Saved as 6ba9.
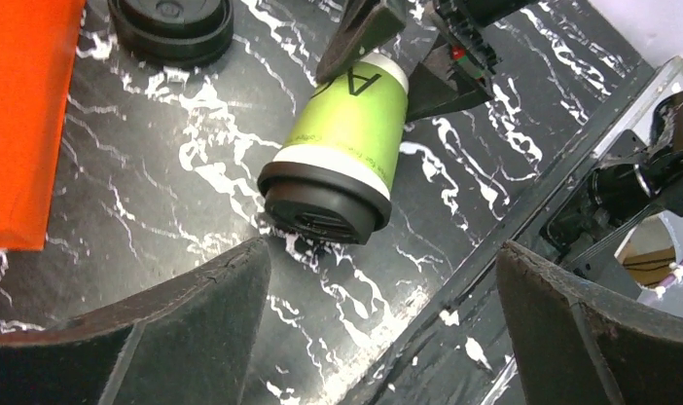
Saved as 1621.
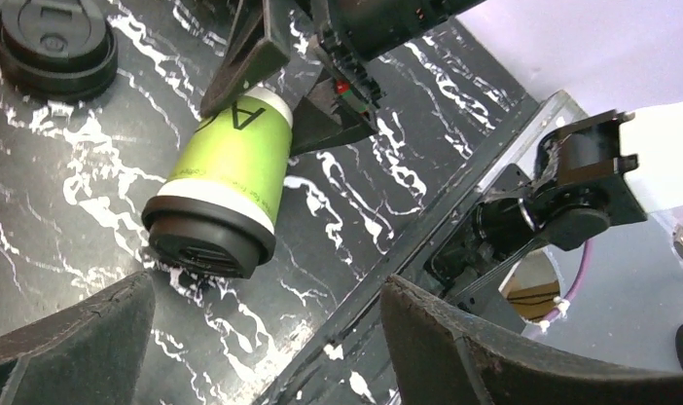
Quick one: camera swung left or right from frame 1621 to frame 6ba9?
left

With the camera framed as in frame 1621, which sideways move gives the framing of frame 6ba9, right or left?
left

